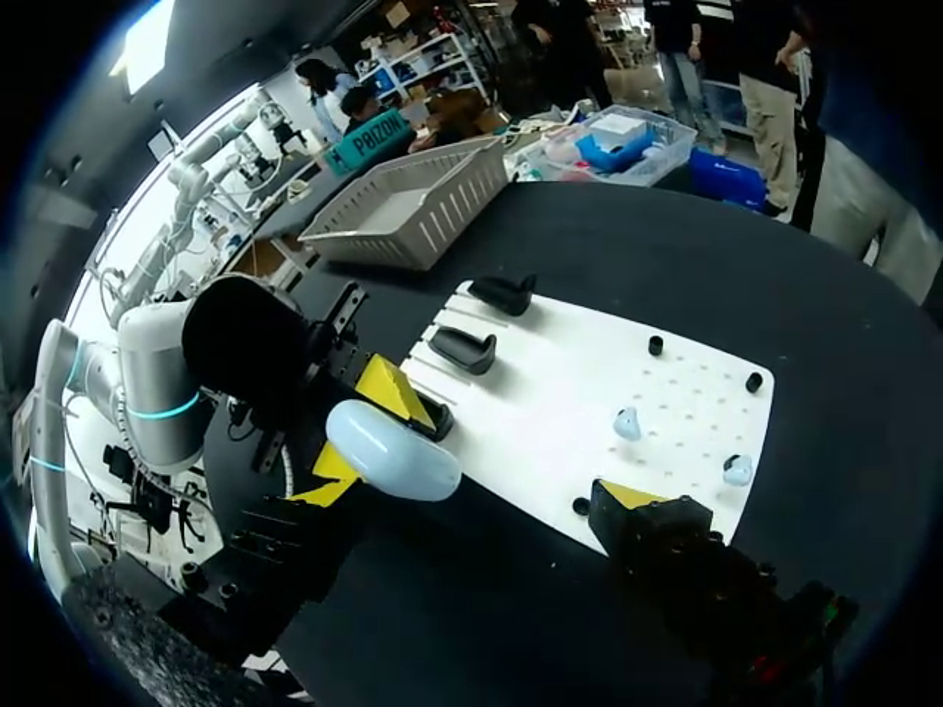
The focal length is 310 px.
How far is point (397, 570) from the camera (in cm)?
19.8
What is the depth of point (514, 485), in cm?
19.5
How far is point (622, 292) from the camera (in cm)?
24.4
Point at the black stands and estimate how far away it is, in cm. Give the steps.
Location: (464, 348)
Opposite edges: (458, 367), (465, 331)
Apparent span = sqrt((465 - 458)^2 + (367 - 331)^2) = 37 px
Actual span ≈ 2.9 cm
Distance from the camera = focal length * actual span / apparent span = 310 * 2.9 / 37 = 24.3 cm
